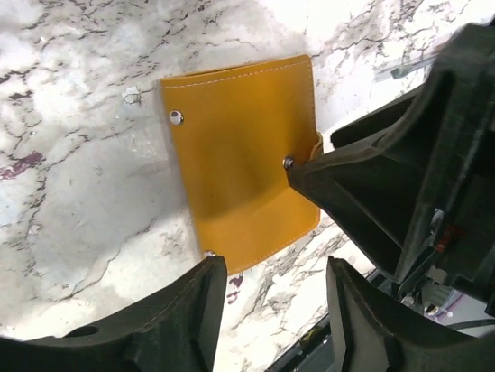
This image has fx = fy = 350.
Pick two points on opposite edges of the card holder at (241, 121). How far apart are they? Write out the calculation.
Actual size ≈ 10.5 cm
Opposite edges: (234, 67), (266, 258)
Apparent size = √((266 − 234)² + (258 − 67)²) = 194 px
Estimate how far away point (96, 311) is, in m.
0.169
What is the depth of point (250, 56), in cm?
17.8
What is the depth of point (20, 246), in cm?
14.0
